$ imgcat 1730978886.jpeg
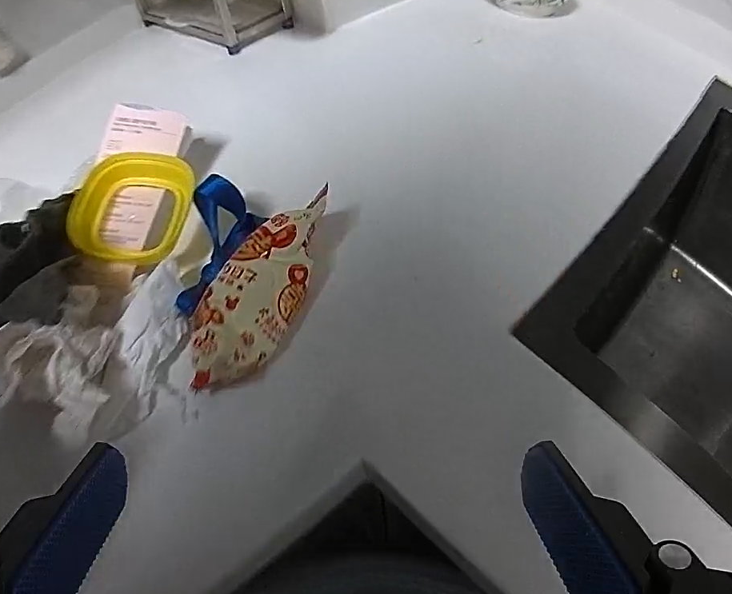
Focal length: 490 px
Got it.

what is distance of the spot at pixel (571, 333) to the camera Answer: Roughly 23.7 centimeters.
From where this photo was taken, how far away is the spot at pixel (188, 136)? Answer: Maybe 30.5 centimeters.
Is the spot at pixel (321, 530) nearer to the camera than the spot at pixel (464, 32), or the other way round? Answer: Should be the spot at pixel (321, 530).
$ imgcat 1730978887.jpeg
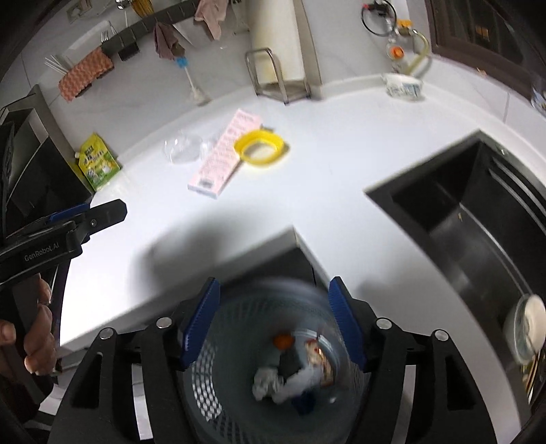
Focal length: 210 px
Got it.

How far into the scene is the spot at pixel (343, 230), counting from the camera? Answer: It's 21.0 centimeters away.
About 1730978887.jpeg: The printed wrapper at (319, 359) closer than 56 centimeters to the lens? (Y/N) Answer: Y
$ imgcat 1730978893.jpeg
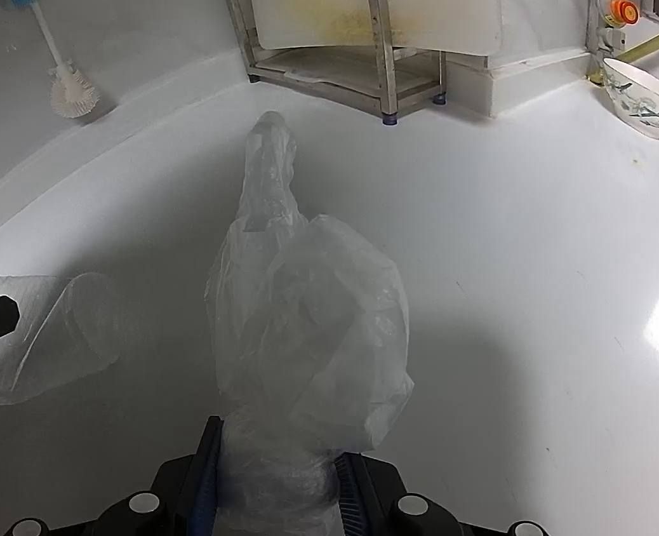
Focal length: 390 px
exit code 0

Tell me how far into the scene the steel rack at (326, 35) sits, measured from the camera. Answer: Its depth is about 30.5 centimeters.
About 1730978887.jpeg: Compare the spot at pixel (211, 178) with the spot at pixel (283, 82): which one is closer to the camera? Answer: Looks like the spot at pixel (211, 178).
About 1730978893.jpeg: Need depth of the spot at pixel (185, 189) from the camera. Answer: Roughly 27.6 centimeters.
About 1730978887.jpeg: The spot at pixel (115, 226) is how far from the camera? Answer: Maybe 33.7 centimeters.
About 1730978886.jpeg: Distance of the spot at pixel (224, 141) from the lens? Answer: I'd say 34.8 centimeters.
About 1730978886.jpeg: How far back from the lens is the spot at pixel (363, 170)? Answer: The spot at pixel (363, 170) sits about 31.5 centimeters away.
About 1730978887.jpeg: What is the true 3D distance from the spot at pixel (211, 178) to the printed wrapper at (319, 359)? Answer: 39.0 centimeters or so.
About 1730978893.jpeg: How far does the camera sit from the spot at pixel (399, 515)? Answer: That's 6.4 centimeters.
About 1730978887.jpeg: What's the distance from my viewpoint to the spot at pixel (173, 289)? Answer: About 22.0 centimeters from the camera.
